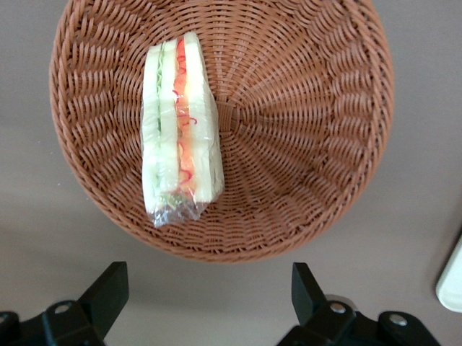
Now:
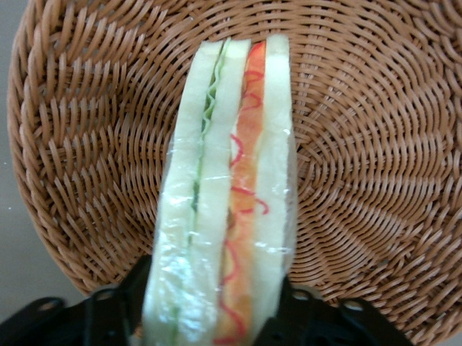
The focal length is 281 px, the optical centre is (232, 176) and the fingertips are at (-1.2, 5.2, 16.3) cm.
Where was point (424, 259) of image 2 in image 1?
[332, 159]
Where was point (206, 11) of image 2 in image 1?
[151, 28]
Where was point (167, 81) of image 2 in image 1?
[138, 75]
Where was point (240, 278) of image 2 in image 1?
[187, 154]
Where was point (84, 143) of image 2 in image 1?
[96, 123]
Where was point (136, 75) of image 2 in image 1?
[119, 76]
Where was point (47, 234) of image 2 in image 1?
[84, 181]
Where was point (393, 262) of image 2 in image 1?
[316, 168]
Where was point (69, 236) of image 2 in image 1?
[97, 182]
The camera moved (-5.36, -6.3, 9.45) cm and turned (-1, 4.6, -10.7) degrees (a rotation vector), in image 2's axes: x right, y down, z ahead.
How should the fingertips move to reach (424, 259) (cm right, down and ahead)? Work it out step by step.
Match in image 1: (332, 159)
Lens distortion: small
Corrected for the turn = (332, 159) rotated by (1, -4.6, 10.7) degrees = (309, 171)
Parallax in x = 309 - 424 = -115 px
Pixels from centre = 309 - 232 = 77 px
Depth = (focal length * move right - pixels from centre * move ahead) / parallax = (281 * (-5.36) - 77 * 9.45) / (-115) = (-1506.16 - 727.65) / (-115) = -2233.81 / (-115) = 19.4 cm
Right of the camera ~ 13.4 cm
Down from the camera ~ 5.8 cm
From the fingertips = (right, down, depth) - fingertips = (13.4, 5.8, 19.4) - (-1.2, 5.2, 16.3) = (14.6, 0.6, 3.1) cm
Is that point where the fingertips would close? no
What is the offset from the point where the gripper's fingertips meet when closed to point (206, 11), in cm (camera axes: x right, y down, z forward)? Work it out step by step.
Match in image 1: (151, 28)
Lens distortion: small
Corrected for the turn = (151, 28) rotated by (1, -4.6, 10.7) degrees = (156, 3)
Parallax in x = 156 - 206 = -50 px
Pixels from centre = 156 - 232 = -76 px
Depth = (focal length * move right - pixels from centre * move ahead) / parallax = (281 * (-5.36) - (-76) * 9.45) / (-50) = (-1506.16 - (-718.2)) / (-50) = -787.96 / (-50) = 15.8 cm
Right of the camera = (x - centre x) * depth / focal length = (206 - 232) * 15.8 / 281 = -1.5 cm
Down from the camera = (y - centre y) * depth / focal length = (11 - 176) * 15.8 / 281 = -9.3 cm
From the fingertips = (right, down, depth) - fingertips = (-1.5, -9.3, 15.8) - (-1.2, 5.2, 16.3) = (-0.3, -14.5, -0.5) cm
Is that point where the fingertips would close? no
